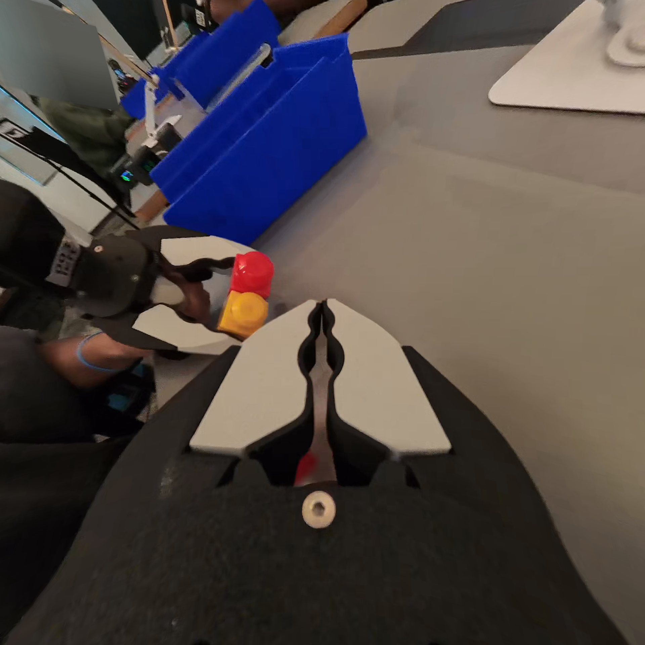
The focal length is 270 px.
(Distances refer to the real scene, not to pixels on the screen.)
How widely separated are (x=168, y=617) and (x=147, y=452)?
3.3 cm

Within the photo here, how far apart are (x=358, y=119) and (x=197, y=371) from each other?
37.1 cm

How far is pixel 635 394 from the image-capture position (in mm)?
133

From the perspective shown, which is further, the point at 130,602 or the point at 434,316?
the point at 434,316

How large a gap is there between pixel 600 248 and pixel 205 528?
24.6cm

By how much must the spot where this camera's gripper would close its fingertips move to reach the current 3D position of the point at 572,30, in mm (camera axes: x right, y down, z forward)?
(250, -281, 126)

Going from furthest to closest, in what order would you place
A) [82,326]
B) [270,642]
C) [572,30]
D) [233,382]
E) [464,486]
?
1. [82,326]
2. [572,30]
3. [233,382]
4. [464,486]
5. [270,642]

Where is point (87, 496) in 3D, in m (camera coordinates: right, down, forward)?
(-0.260, 0.192, 0.300)

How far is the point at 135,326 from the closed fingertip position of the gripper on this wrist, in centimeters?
16.5

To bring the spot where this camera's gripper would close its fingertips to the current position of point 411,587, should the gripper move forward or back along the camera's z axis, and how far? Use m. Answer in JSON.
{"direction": "back", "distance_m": 0.103}

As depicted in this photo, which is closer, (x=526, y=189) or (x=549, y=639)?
(x=549, y=639)

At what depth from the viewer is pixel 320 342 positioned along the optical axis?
0.24m

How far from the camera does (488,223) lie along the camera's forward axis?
0.22 m

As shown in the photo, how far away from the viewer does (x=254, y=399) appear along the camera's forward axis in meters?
0.07

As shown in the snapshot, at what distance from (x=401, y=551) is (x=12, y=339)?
1.640ft

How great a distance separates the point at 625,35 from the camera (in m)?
0.23

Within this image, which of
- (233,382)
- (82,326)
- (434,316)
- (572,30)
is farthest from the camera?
(82,326)

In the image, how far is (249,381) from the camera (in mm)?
81

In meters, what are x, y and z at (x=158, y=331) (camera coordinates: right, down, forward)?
(-0.131, 0.007, 0.215)

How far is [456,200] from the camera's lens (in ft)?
0.80

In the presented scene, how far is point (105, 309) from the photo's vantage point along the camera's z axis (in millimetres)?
214

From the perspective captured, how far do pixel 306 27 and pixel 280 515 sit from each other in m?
1.05

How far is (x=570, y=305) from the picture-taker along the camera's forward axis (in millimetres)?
164

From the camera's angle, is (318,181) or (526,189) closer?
(526,189)

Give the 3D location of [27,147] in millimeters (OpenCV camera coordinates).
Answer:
(-1776, -1051, 1630)

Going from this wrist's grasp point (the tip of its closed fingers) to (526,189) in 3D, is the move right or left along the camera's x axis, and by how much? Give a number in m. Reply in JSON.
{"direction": "right", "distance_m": 0.163}

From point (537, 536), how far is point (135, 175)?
0.93 meters
